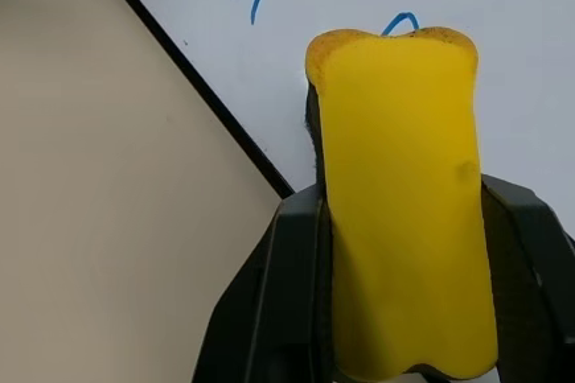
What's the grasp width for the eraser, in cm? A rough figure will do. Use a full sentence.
The true width of the eraser is 3 cm.
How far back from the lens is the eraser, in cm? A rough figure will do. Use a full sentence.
As far as I can tell, the eraser is 9 cm from the camera.
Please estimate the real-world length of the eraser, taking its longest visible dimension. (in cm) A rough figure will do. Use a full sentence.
The real-world length of the eraser comes to approximately 6 cm.
